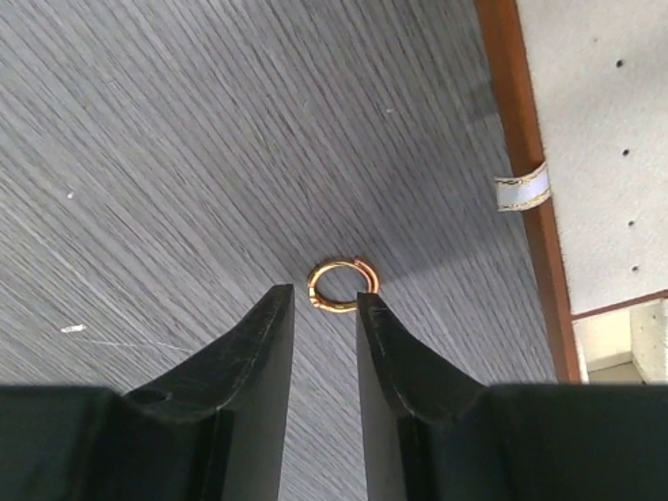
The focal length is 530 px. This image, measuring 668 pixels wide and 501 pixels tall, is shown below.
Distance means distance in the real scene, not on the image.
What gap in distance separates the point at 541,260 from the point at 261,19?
8.6 cm

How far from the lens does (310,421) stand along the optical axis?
20.6 centimetres

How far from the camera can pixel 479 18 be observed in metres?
0.106

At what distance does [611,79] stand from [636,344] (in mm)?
102

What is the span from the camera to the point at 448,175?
0.133m

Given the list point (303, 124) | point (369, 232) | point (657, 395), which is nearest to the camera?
point (657, 395)

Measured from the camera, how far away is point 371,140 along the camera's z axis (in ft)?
0.415

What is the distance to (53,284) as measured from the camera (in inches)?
6.21

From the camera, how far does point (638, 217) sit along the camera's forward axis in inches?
4.40

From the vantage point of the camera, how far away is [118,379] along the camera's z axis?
18.9 cm

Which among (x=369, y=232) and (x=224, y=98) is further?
(x=369, y=232)

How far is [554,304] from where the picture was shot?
0.135 metres

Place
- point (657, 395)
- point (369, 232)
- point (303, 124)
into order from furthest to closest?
point (369, 232)
point (303, 124)
point (657, 395)

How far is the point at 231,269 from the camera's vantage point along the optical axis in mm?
154

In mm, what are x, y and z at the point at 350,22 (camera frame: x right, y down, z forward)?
(3, -47, 109)

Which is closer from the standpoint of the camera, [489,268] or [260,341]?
[260,341]

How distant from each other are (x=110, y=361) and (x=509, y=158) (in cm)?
14.4

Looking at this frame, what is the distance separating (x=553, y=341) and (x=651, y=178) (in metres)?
0.069

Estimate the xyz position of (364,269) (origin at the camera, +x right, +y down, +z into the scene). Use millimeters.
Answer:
(9, 5, 153)

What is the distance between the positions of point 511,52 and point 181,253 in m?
0.101

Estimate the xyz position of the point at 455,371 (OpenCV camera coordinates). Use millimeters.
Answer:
(20, 20, 90)

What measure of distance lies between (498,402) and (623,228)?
0.095 meters

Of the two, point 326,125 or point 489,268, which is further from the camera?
point 489,268
